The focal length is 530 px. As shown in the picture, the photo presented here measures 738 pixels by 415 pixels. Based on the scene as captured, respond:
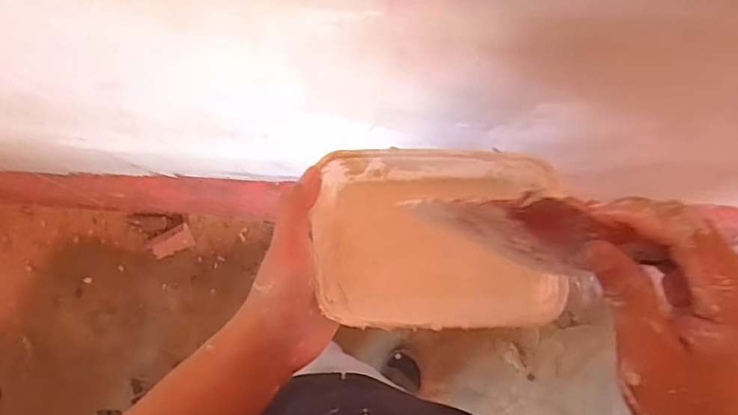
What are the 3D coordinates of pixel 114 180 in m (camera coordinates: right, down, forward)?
(-0.689, -0.072, 1.426)

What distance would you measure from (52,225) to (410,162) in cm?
144.1

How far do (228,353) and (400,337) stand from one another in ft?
3.672

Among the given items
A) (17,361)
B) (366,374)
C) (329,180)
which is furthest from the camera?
(17,361)

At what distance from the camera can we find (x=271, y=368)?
14.08 inches

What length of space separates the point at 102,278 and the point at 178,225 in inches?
10.24

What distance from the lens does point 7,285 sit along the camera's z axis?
147.9 cm

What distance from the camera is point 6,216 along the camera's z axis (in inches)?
60.04

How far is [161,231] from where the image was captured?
148.3cm

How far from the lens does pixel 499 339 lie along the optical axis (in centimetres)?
139.9

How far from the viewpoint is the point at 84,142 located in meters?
0.848

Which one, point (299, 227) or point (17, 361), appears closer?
point (299, 227)

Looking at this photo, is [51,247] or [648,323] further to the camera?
[51,247]

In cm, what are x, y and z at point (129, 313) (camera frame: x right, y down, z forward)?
(-68.4, 30.2, 149.9)

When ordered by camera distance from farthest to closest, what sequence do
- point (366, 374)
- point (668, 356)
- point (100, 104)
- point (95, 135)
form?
point (95, 135)
point (100, 104)
point (366, 374)
point (668, 356)

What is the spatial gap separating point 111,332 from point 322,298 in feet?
4.479

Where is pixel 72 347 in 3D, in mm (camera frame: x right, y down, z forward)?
(-832, 391, 1475)

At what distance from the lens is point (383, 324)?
13.94 inches

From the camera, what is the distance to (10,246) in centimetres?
149.7

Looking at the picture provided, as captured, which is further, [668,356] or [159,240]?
[159,240]

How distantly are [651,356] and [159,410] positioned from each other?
11.52 inches

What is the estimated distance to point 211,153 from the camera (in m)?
0.906

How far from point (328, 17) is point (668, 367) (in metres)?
0.373
